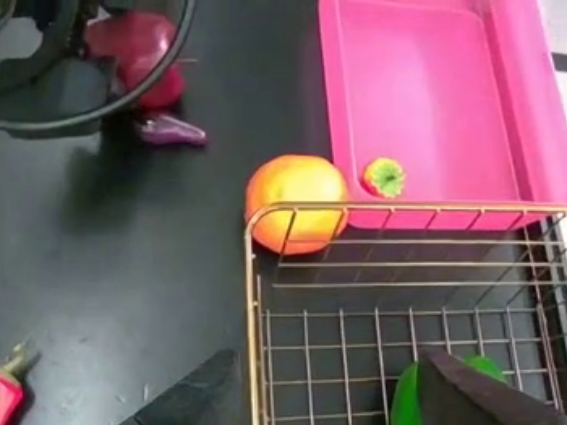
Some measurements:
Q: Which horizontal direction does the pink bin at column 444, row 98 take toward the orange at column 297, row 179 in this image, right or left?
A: left
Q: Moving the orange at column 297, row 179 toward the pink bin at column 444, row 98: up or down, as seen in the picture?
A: up
